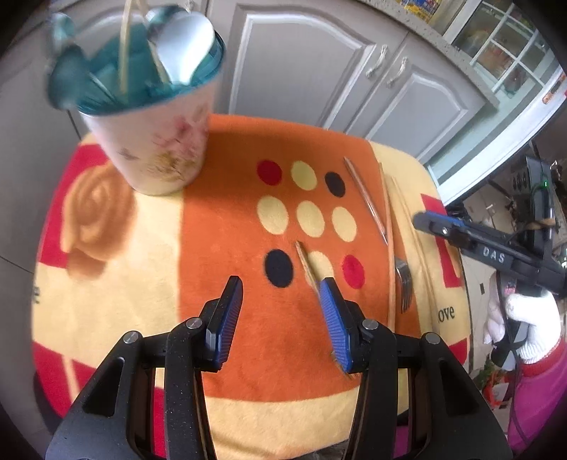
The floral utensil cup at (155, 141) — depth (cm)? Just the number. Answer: 12.2
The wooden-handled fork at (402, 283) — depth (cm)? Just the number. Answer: 21.8
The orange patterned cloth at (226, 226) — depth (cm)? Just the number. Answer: 19.7
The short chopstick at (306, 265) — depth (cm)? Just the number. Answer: 19.9
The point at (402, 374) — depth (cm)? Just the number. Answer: 17.9
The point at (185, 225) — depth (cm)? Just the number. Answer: 18.7
